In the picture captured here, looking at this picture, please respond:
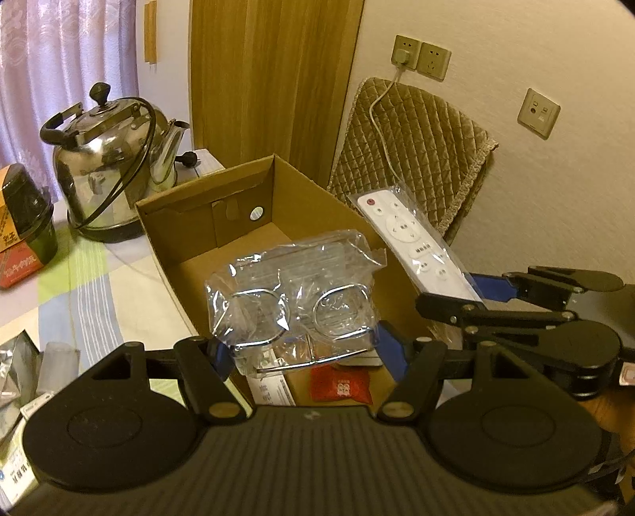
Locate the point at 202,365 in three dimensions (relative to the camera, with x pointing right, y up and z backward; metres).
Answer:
(-0.033, -0.034, -0.081)

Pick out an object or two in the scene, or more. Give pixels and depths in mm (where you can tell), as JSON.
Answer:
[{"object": "steel kettle", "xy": [107, 171], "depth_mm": 350}, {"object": "clear bag", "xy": [294, 294]}, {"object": "counter", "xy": [91, 286], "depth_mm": 356}, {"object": "open box", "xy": [238, 222], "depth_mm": 443}]

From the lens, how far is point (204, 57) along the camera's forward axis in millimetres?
505

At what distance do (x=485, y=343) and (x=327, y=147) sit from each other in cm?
95.9

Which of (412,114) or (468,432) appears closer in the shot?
(468,432)

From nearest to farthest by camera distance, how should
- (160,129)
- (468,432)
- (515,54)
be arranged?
(468,432)
(160,129)
(515,54)

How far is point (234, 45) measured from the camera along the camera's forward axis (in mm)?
526

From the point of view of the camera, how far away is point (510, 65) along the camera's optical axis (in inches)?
17.34

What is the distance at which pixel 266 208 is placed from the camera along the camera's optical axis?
18.50 inches

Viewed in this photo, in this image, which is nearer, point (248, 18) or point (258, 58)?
point (248, 18)

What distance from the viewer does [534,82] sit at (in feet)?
1.364

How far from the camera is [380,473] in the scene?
0.041 m

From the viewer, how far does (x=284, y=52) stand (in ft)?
2.016

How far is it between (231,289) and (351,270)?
0.184 ft

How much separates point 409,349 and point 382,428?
53 mm

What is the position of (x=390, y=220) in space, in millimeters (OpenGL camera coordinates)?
(63, 26, -230)

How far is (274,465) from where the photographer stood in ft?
0.144

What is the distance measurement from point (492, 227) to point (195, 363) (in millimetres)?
771
